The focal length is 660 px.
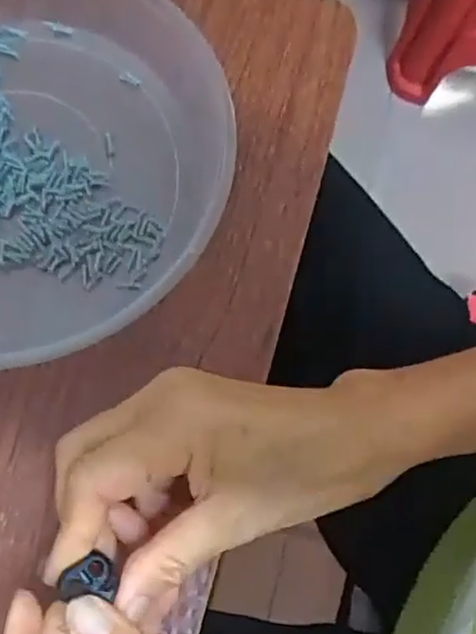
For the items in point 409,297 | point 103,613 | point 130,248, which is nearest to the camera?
point 103,613

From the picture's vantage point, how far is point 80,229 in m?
0.346

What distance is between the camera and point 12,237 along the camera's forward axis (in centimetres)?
34.0

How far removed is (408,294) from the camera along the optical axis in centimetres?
45.3

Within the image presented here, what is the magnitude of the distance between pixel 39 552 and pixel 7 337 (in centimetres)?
10.9

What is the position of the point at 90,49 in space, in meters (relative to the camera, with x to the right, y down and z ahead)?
(-0.087, -0.152, 0.392)

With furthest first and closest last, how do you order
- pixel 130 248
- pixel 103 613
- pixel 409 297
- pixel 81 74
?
pixel 409 297
pixel 81 74
pixel 130 248
pixel 103 613

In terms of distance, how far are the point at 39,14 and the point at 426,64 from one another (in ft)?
2.476

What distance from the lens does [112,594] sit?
226mm

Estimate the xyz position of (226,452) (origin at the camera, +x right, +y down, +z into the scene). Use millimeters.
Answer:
(-5, 48, 227)

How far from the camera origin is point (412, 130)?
3.637ft

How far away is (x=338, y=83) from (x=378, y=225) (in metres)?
0.088

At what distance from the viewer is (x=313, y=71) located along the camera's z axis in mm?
409

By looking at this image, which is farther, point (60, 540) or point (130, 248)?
point (130, 248)

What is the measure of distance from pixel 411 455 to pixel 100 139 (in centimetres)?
23.5

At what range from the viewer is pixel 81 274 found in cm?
33.8

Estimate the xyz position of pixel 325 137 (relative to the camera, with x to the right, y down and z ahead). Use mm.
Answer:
(47, -100, 397)

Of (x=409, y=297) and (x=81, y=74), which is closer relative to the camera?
(x=81, y=74)

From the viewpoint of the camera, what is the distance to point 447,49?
3.293 feet

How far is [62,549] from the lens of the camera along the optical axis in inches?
8.91

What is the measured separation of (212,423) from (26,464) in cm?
12.8
